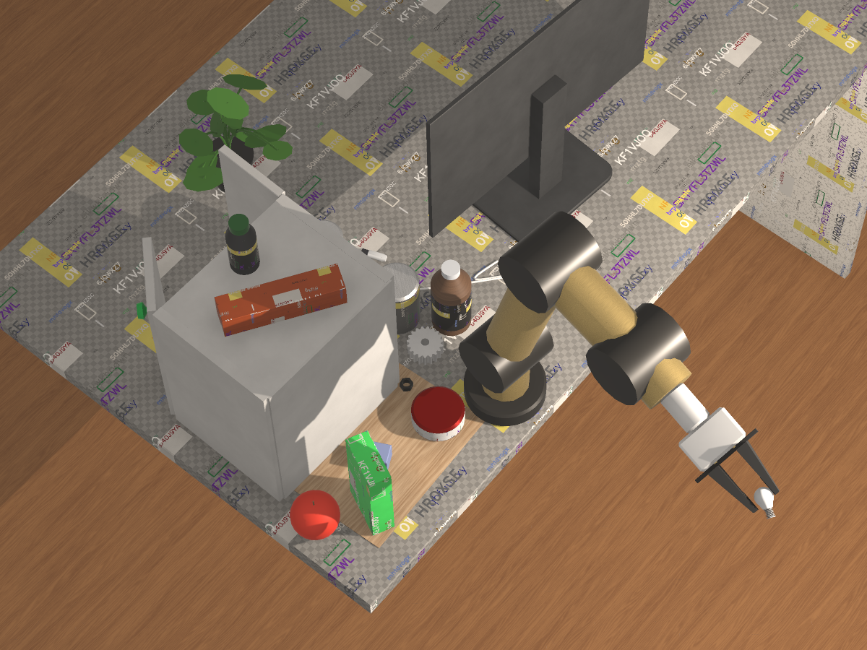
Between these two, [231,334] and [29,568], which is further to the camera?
[29,568]

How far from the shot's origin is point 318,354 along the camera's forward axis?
11.147ft

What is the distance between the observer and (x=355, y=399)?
361.7 cm

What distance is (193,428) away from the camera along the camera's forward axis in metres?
3.68

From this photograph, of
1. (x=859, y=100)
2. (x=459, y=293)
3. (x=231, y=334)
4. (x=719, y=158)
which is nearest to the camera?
(x=231, y=334)

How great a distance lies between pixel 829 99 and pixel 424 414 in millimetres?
941

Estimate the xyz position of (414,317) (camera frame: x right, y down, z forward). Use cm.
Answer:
(-3.1, -1.2, 375.4)

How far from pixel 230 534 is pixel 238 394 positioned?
118.6cm

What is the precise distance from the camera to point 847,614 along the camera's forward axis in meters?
4.44

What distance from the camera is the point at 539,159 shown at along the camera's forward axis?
3.81m

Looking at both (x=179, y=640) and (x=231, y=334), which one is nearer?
(x=231, y=334)

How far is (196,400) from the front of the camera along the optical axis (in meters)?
3.56

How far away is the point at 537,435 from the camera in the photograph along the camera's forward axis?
15.254 feet

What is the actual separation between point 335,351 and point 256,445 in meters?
0.20

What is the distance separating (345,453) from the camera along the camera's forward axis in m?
3.67

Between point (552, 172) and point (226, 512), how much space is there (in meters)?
1.12

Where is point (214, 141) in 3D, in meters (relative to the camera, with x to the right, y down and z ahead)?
(-0.365, -0.307, 3.893)

